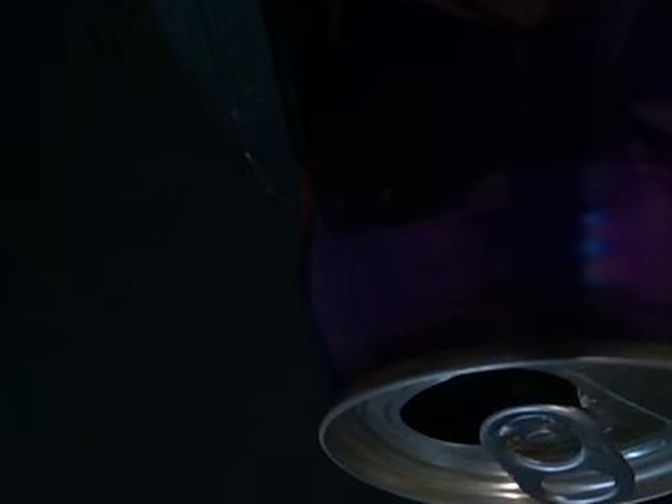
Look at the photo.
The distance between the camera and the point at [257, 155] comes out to 0.080 metres.
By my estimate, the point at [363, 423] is 0.081 metres from the camera.
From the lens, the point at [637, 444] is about 0.080 metres away.
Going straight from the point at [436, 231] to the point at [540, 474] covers 0.035 metres.
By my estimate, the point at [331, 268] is 0.071 metres from the camera.
